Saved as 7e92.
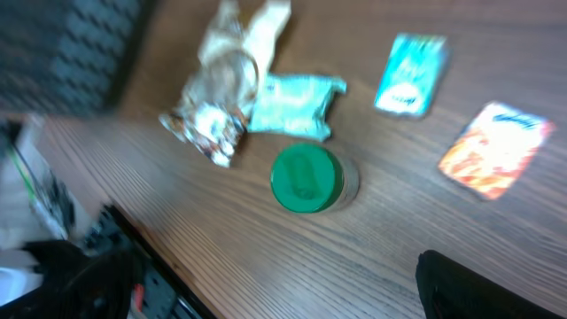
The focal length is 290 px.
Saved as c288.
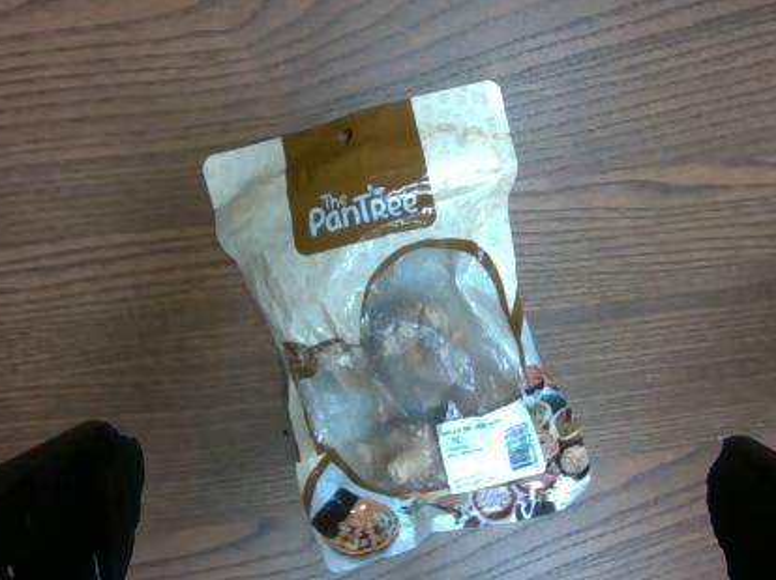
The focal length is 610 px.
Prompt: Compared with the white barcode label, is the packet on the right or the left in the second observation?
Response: left

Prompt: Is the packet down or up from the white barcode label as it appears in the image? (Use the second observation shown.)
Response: up

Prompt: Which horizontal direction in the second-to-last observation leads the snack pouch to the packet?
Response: right

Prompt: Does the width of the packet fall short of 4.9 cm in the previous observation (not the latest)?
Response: no

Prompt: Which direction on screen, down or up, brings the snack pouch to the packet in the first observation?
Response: down

